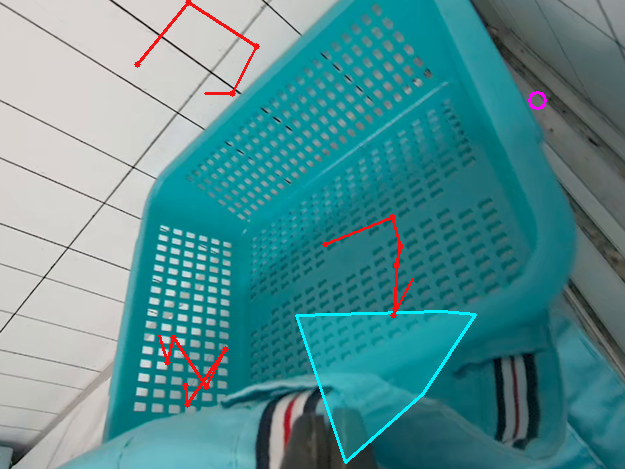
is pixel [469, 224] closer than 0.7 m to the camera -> yes
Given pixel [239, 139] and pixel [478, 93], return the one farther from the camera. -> pixel [239, 139]
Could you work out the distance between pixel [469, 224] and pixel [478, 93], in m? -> 0.125 m
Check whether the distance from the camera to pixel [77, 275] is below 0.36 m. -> no
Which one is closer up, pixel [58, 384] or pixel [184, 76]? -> pixel [184, 76]
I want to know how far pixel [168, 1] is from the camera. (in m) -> 0.344 m
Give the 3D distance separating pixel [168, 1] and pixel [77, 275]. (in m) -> 0.346 m
